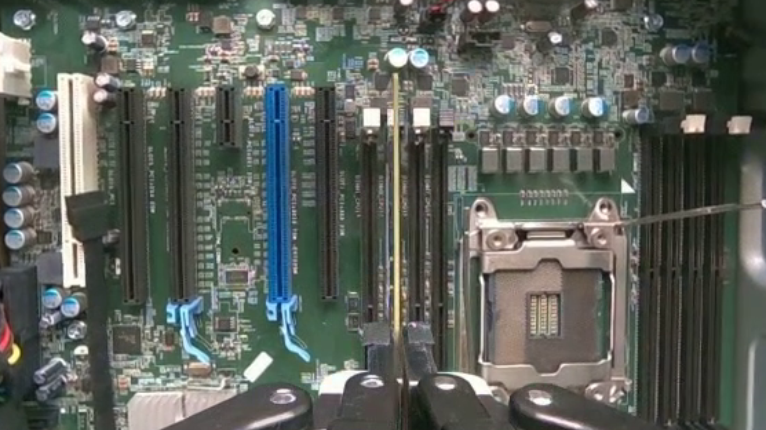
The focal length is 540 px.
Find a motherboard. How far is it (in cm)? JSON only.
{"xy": [324, 164], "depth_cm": 23.1}
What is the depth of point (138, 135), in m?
0.226
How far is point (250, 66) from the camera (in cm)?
22.9
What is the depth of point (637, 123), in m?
0.237
